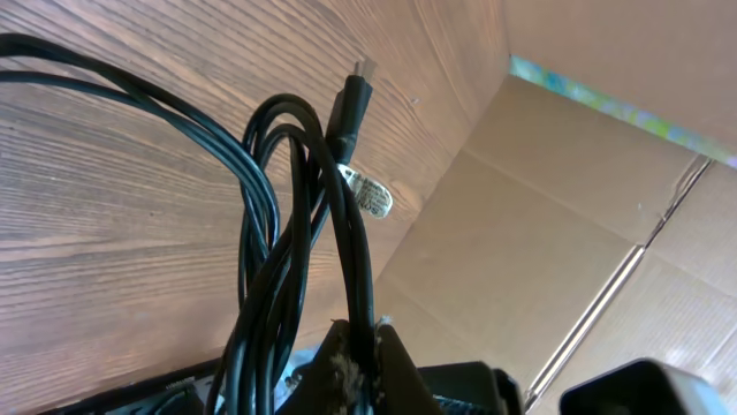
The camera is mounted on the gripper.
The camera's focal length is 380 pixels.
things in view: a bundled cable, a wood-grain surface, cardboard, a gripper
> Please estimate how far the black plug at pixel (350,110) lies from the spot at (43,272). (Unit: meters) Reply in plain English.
A straight line from the black plug at pixel (350,110) to the spot at (43,272) would be 0.314 m long.
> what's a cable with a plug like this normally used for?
connecting a device to power
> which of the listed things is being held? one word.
cable
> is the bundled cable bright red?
no, the bundled cable is black.
